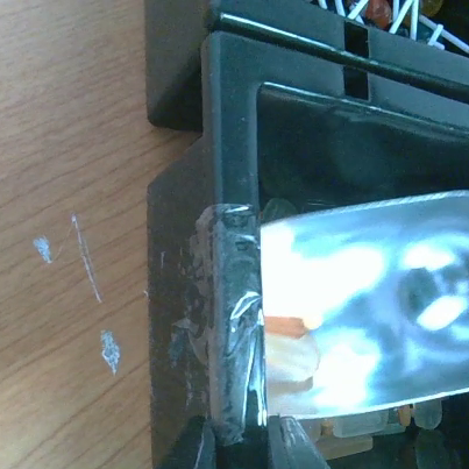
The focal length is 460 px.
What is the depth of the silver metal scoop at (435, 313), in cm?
13.6
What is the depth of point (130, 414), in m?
0.150
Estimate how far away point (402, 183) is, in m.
0.161
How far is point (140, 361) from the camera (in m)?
0.153
